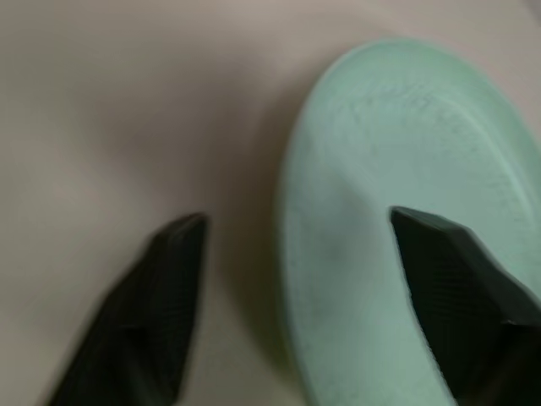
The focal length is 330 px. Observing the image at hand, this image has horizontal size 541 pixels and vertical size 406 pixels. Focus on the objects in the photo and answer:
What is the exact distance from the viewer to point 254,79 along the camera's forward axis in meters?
0.129

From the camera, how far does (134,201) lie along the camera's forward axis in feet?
0.322

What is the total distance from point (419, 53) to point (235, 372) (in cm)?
15.8

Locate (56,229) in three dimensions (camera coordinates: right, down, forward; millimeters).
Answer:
(-56, 7, 87)

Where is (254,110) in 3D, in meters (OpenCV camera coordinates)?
(-0.004, -0.035, 0.125)

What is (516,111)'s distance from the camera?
0.192 metres

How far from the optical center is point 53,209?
0.088m

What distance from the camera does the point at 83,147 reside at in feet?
0.315

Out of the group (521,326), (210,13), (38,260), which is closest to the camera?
(521,326)

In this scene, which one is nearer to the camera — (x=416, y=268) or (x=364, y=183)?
(x=416, y=268)

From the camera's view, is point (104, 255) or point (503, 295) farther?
point (104, 255)

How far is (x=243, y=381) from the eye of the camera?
0.310 feet

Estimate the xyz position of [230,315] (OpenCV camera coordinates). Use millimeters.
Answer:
(-10, 33, 97)

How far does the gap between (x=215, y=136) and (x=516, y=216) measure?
0.593 ft

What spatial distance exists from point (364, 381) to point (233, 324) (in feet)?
0.169

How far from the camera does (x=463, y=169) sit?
0.601 feet

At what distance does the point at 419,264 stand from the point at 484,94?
14.7 cm

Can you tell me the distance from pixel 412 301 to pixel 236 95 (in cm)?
9.0

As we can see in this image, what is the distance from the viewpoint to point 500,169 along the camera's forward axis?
0.189 m

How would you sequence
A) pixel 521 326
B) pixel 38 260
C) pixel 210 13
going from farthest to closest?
pixel 210 13 > pixel 38 260 > pixel 521 326

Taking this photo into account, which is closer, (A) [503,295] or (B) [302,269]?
(A) [503,295]

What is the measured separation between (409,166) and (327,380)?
10.5 centimetres

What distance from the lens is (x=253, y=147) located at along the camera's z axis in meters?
0.119
